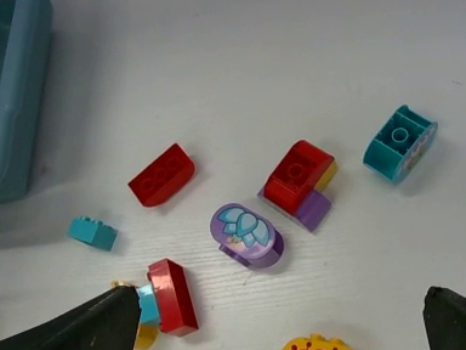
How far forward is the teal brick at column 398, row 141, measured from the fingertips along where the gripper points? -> Looks like 9.0 in.
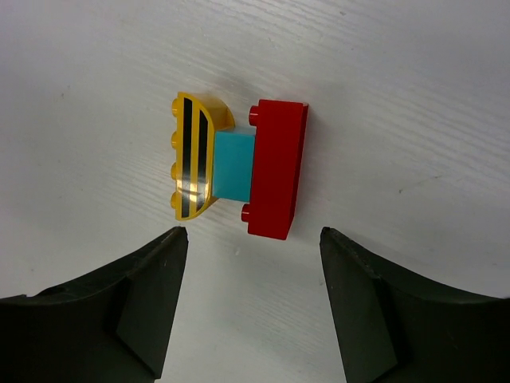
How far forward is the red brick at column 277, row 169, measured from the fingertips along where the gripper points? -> Looks like 0.6 in.
